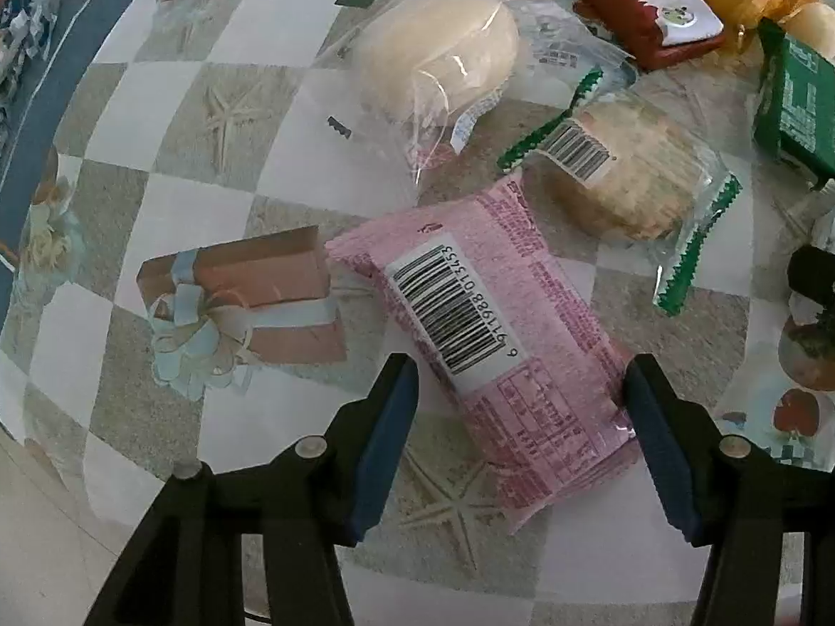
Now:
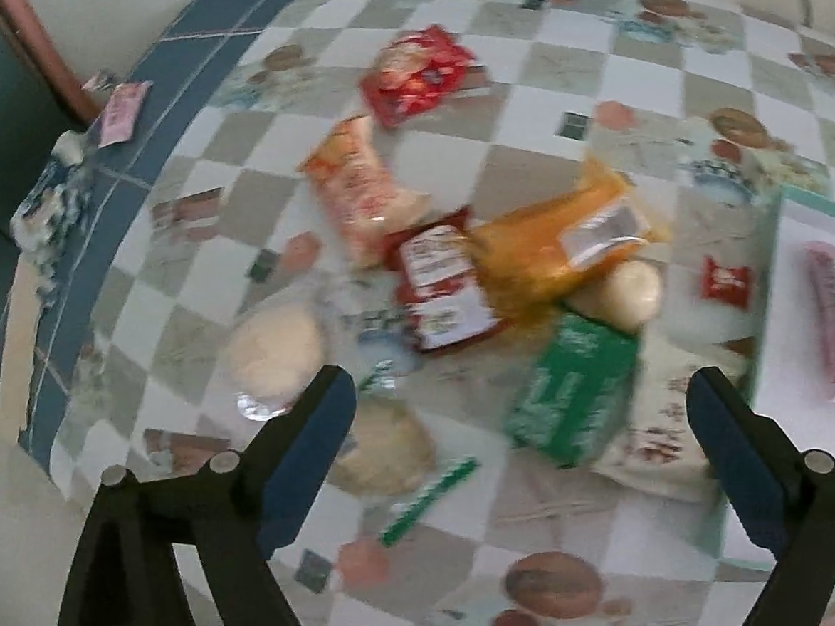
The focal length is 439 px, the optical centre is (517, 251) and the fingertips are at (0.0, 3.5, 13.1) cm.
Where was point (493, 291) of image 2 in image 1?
[712, 1]
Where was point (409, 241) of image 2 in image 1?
out of view
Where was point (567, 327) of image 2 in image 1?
[790, 43]
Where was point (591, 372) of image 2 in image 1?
[821, 87]
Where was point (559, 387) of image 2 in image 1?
[806, 94]
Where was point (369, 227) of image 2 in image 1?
out of view
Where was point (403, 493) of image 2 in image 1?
[679, 224]
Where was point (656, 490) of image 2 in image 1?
out of view
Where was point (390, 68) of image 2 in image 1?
out of view
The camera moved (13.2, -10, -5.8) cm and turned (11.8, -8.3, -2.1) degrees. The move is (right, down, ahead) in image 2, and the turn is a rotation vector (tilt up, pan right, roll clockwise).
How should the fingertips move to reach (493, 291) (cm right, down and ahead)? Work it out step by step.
In image 1: (712, 1)
Lens distortion: too large to triangulate
Estimated depth ≈ 23.0 cm
Right of the camera = (x - centre x) * depth / focal length = (493 - 517) * 23.0 / 439 = -1.3 cm
Down from the camera = (y - centre y) * depth / focal length = (291 - 251) * 23.0 / 439 = 2.1 cm
Offset = (right, down, depth) - fingertips = (-1.3, 2.1, 23.0) - (0.0, 3.5, 13.1) = (-1.3, -1.4, 9.9) cm
Between the fingers? no
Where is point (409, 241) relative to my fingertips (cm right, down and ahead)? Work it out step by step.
In image 1: out of view, so can't triangulate
Estimated depth ≈ 24.4 cm
Right of the camera ≈ -6.2 cm
Down from the camera ≈ -0.5 cm
Offset = (right, down, depth) - fingertips = (-6.2, -0.5, 24.4) - (0.0, 3.5, 13.1) = (-6.2, -4.0, 11.3) cm
Between the fingers? no
